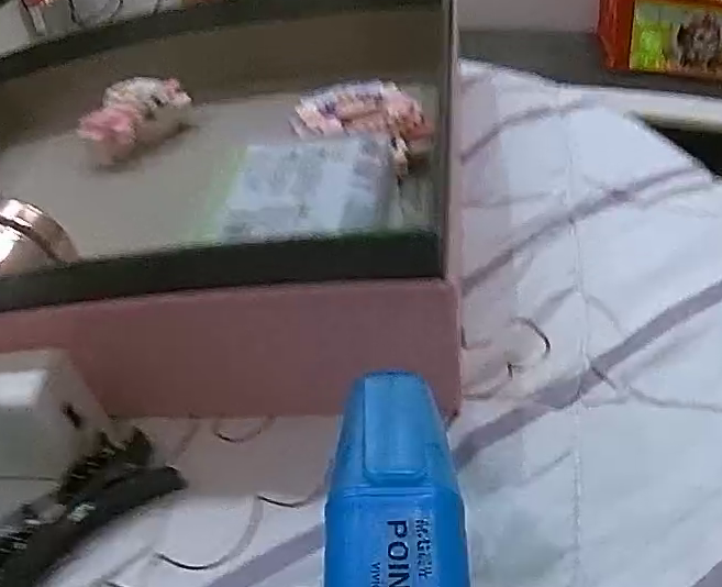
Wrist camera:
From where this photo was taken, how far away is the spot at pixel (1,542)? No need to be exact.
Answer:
Around 16 centimeters.
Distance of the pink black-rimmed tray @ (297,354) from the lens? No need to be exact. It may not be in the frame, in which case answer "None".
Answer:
Around 17 centimeters.
